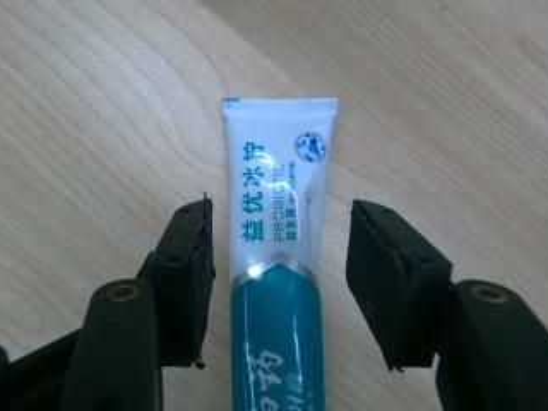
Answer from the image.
| lens-to-toothpaste tube at (x=279, y=257) distance | 5.2 inches |
| distance camera to the wooden table at (x=41, y=154) | 5.9 inches |
| depth of the spot at pixel (x=317, y=117) | 5.7 inches |
| larger camera distance the spot at pixel (x=454, y=214) or the spot at pixel (x=112, y=360) | The spot at pixel (x=454, y=214) |
| the spot at pixel (x=129, y=79) z distance from camera | 6.1 inches |
| range to the spot at pixel (x=137, y=166) | 6.0 inches |
| the spot at pixel (x=52, y=151) camera depth | 5.9 inches |
